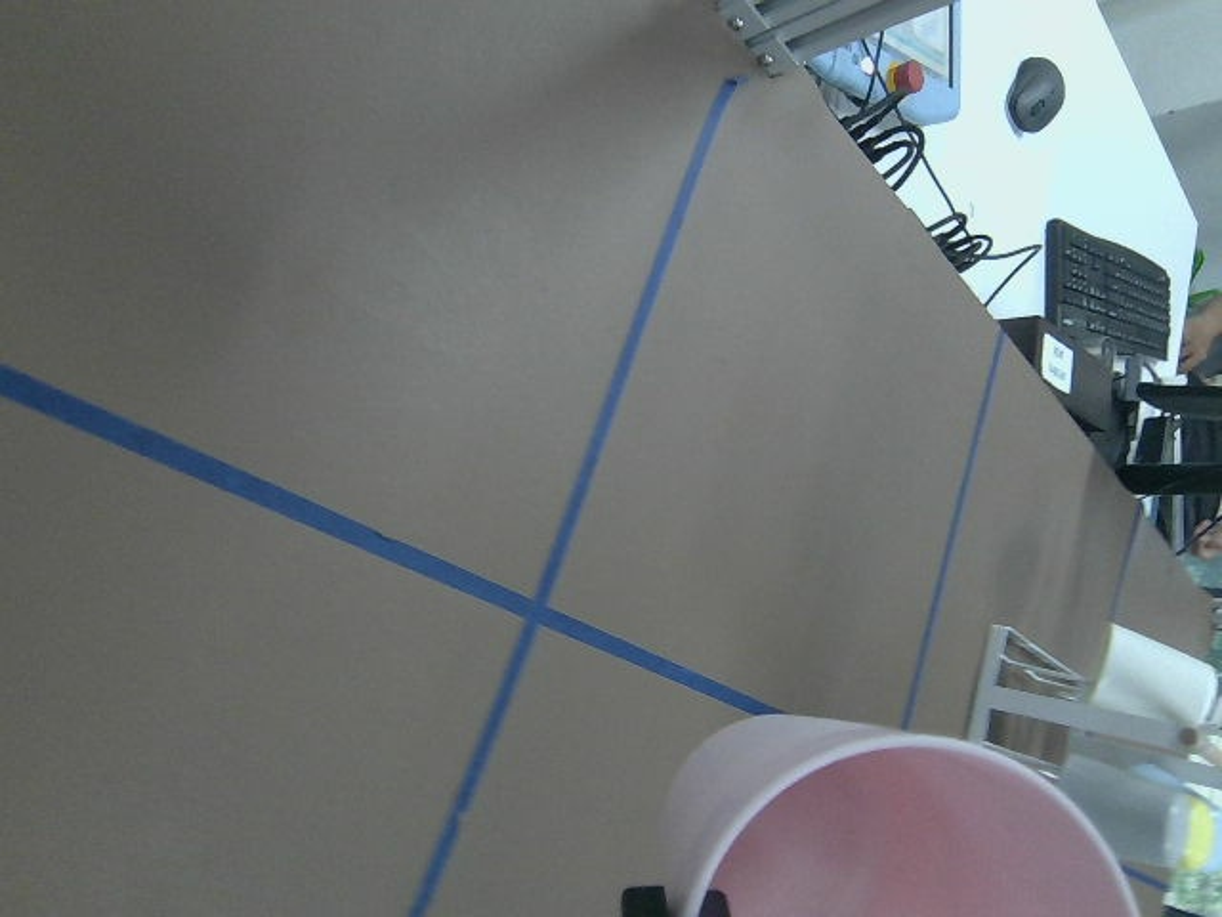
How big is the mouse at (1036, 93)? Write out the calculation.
Real size ≈ 9.2 cm
Endpoints: (1023, 131), (1049, 61)
Size in pixels = √((1049 − 1023)² + (131 − 61)²) = 75 px
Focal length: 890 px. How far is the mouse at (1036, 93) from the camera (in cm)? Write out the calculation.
Depth = focal length × real size ÷ size in pixels = 890 × 9.2 ÷ 75 = 109.2 cm
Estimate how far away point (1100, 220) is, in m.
1.241
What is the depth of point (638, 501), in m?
0.499
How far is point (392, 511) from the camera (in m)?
0.395
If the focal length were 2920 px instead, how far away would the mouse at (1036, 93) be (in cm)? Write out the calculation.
Depth = focal length × real size ÷ size in pixels = 2920 × 9.2 ÷ 75 = 358.2 cm
